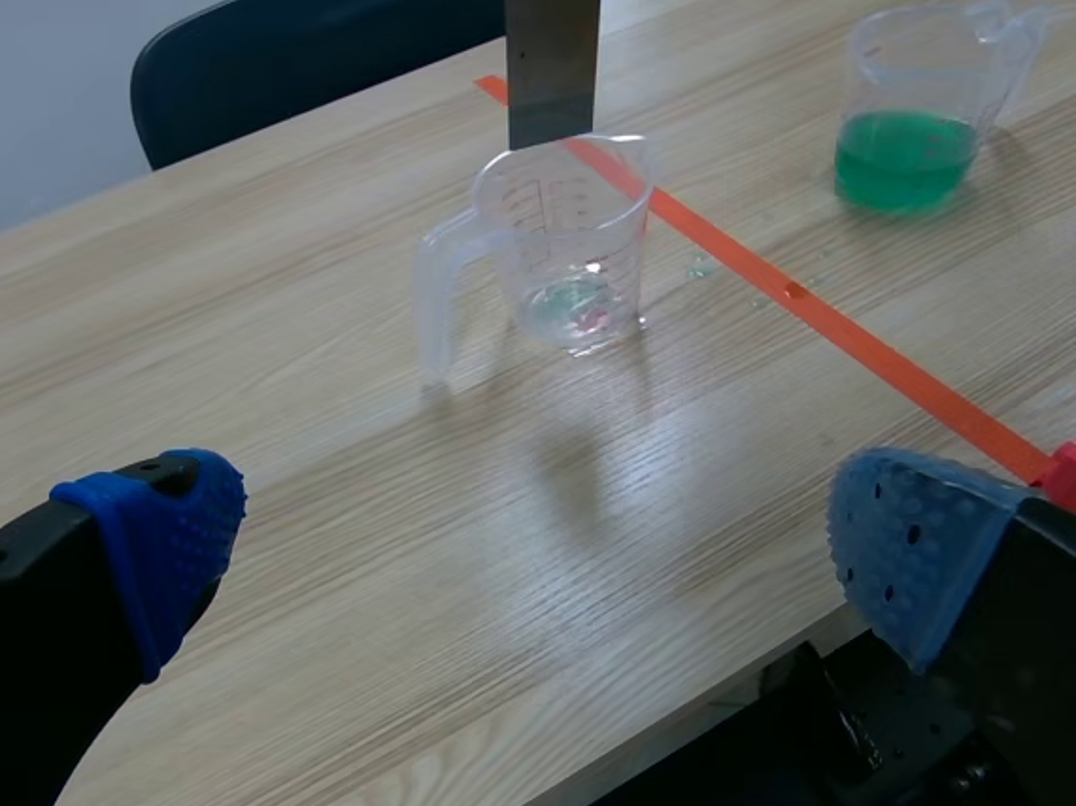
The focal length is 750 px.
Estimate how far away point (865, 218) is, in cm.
45.2
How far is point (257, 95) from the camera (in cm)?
66.0
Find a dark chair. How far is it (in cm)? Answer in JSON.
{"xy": [302, 51], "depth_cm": 67.0}
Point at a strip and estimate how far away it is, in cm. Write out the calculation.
Location: (552, 59)
Edge pixels: (506, 67), (595, 67)
Apparent size = 595 - 506 = 89 px
Actual size: about 3.6 cm
Distance = focal length * actual size / apparent size = 750 * 3.6 / 89 = 30.3 cm
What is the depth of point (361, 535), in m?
0.358
